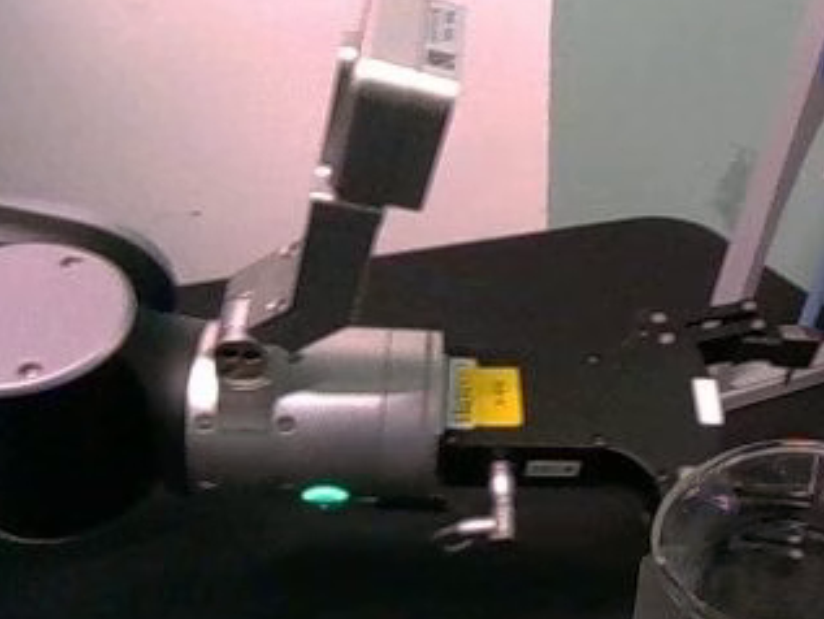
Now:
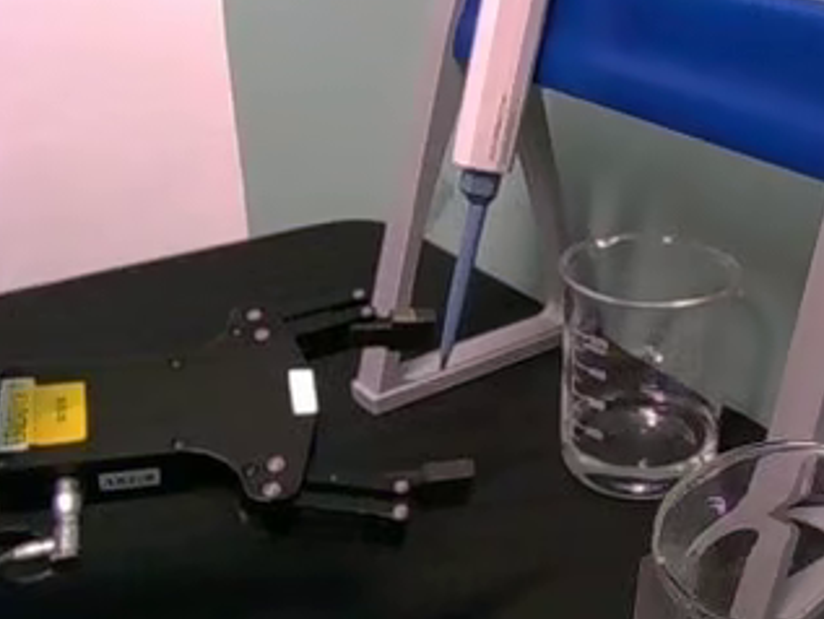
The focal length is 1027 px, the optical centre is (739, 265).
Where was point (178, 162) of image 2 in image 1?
[495, 146]
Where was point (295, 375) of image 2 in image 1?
[699, 384]
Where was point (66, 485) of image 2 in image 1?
[501, 467]
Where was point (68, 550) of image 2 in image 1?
[505, 531]
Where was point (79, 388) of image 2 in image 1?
[513, 374]
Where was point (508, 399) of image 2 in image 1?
[823, 417]
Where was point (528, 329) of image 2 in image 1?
out of view
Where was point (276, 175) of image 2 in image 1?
[583, 166]
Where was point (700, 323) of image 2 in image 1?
out of view
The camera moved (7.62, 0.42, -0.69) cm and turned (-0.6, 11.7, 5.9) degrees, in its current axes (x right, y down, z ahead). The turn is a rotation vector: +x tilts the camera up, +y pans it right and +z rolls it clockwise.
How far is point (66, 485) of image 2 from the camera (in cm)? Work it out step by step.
Same point in image 1: (501, 467)
Lens distortion: too large to triangulate
Depth by eye ≈ 32.1 cm
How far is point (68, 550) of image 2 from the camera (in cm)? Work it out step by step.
Same point in image 1: (505, 531)
Lens distortion: too large to triangulate
Depth by eye ≈ 30.7 cm
